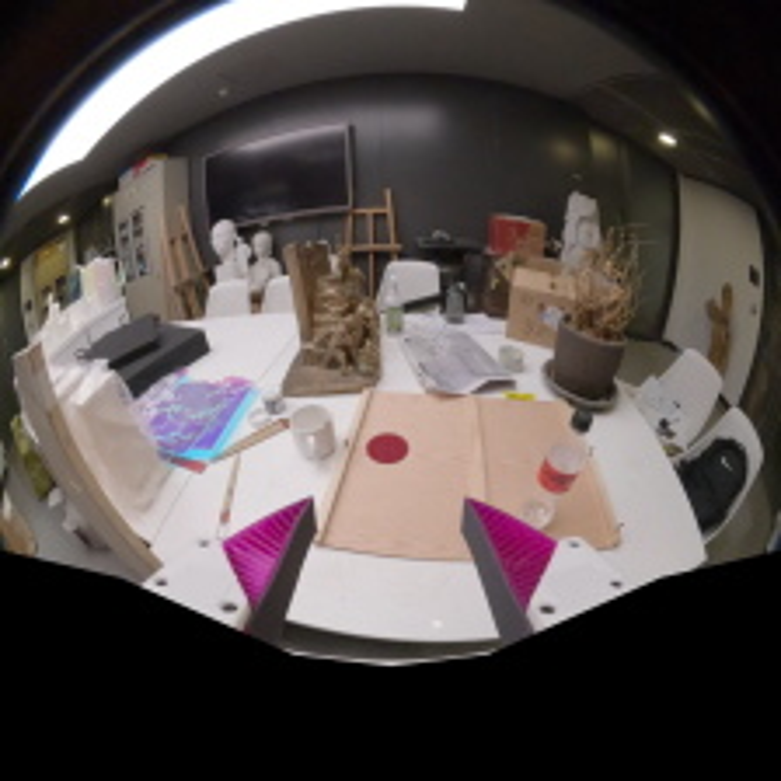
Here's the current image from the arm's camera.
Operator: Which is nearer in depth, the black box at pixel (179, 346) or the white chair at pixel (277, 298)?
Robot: Pretty sure it's the black box.
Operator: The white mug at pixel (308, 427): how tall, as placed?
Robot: I'd say 3.4 in.
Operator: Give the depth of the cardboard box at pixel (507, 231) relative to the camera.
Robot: Roughly 76.4 in.
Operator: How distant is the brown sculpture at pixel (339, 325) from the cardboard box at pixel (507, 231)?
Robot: Around 71.5 in, point to point.
